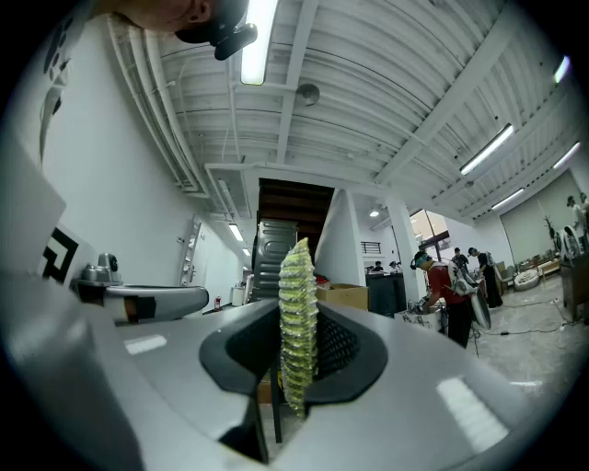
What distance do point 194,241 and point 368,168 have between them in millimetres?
3438

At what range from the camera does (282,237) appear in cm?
168.4

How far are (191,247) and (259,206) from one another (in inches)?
62.67

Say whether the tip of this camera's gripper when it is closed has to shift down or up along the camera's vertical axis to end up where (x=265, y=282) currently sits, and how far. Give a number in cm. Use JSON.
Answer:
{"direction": "down", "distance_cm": 50.4}

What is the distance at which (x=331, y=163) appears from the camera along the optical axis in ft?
6.46

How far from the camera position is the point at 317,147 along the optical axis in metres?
1.72

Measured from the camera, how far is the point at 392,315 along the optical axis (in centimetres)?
160.8

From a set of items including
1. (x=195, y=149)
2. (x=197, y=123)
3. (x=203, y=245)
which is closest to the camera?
(x=197, y=123)

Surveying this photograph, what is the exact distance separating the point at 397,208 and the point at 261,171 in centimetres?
221.0

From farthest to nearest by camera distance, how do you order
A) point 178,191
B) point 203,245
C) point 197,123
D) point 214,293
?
point 214,293 > point 203,245 > point 178,191 > point 197,123

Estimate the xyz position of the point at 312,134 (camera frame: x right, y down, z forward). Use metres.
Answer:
(0.192, -1.236, 1.547)

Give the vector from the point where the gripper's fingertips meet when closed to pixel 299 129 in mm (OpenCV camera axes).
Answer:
(35, -1320, 1375)

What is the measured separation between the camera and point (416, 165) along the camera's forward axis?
175.3cm

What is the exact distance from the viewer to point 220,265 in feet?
12.90

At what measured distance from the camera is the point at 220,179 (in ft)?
6.12

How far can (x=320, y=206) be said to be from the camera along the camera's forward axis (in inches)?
97.81

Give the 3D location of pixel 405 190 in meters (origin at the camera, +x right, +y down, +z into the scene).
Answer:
(2.107, -0.805, 2.252)

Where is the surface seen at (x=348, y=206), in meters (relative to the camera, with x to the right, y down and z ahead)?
(0.791, -0.397, 2.064)

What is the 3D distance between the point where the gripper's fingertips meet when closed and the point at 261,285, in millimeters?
1477

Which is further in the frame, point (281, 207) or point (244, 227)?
point (244, 227)

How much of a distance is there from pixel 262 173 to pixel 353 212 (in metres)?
1.46

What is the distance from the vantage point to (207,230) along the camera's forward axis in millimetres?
3002

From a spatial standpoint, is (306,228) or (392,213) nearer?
(392,213)

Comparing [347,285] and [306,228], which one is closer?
[347,285]

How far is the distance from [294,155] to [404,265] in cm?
231.6

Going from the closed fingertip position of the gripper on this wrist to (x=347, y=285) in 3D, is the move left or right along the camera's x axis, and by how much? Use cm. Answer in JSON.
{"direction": "right", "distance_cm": 67.0}

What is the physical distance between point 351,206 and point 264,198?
56.24 inches
